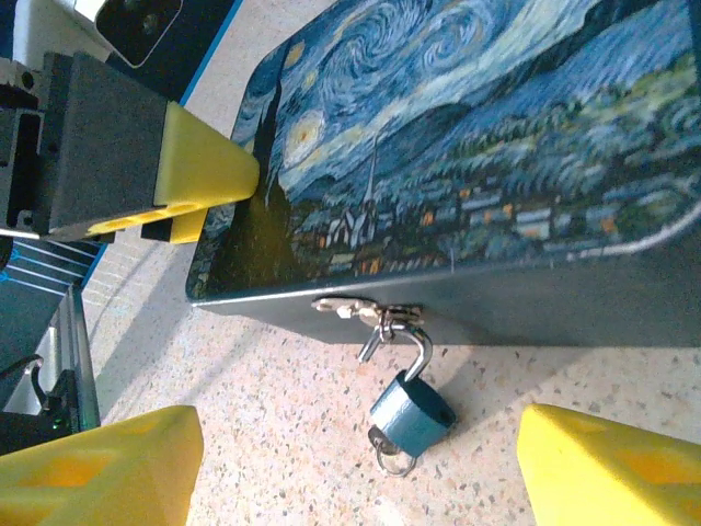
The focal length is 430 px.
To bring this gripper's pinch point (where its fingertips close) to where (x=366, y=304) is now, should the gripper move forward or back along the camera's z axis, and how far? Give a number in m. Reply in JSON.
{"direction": "forward", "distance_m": 0.025}

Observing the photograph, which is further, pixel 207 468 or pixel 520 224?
pixel 207 468

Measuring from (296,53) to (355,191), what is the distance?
0.320 feet

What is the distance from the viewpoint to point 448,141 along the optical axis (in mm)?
102

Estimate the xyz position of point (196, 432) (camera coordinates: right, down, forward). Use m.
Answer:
(-0.034, 0.036, 0.093)

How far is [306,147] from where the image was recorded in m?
0.15

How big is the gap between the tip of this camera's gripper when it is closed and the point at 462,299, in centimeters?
3.9

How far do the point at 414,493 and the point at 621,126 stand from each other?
13.8 centimetres

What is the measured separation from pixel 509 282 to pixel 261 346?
0.20 m

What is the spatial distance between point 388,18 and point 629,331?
120 millimetres

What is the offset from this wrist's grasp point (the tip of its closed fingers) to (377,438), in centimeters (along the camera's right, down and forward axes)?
(0.9, 3.5, 8.2)

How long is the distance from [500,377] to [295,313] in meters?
0.07

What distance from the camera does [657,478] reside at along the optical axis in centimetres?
7.2

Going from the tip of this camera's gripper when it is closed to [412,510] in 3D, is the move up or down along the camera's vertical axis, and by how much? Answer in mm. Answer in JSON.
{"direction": "down", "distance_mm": 54}

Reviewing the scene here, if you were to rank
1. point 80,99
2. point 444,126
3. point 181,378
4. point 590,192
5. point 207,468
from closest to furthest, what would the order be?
point 590,192, point 444,126, point 80,99, point 207,468, point 181,378

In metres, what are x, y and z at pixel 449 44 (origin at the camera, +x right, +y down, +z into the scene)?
(0.026, -0.060, 0.114)

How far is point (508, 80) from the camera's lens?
0.314 feet

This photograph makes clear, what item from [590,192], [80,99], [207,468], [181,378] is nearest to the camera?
[590,192]

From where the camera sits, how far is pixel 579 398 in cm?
13.1

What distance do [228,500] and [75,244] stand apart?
574 mm

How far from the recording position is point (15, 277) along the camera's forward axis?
2.035 feet

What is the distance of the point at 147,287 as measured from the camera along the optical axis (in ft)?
1.41

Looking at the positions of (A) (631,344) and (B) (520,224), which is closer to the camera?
(B) (520,224)

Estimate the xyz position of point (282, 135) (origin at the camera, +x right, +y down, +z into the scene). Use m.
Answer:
(-0.027, -0.051, 0.165)

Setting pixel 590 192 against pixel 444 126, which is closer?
pixel 590 192

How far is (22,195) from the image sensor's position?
144 millimetres

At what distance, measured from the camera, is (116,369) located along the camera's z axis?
0.40 metres
